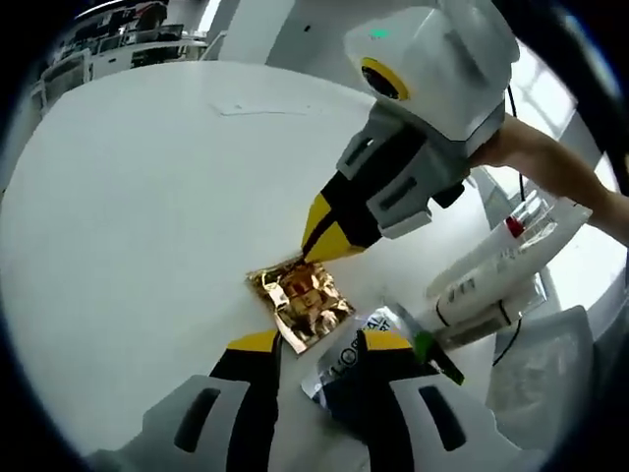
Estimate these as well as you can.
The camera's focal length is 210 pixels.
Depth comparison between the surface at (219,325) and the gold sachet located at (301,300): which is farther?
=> The gold sachet located at (301,300) is more distant.
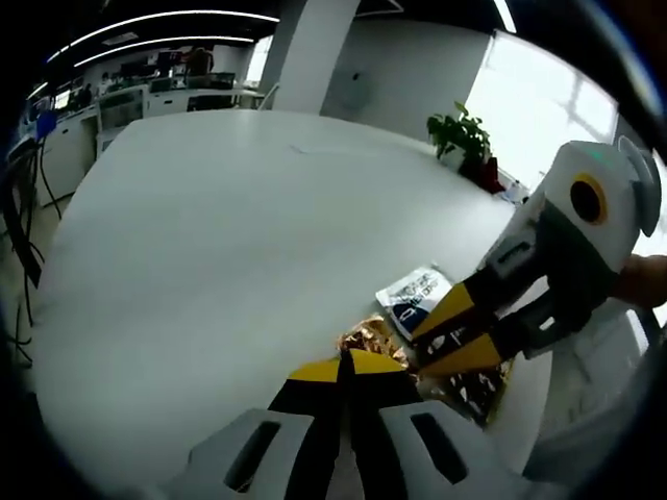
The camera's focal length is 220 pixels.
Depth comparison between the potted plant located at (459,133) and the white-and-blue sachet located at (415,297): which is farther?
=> The potted plant is more distant.
